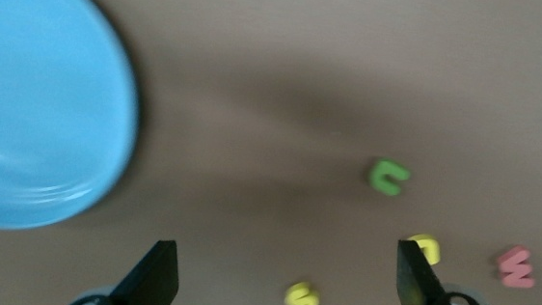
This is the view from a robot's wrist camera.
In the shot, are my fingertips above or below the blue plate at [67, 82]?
Below
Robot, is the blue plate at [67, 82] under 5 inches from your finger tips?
No
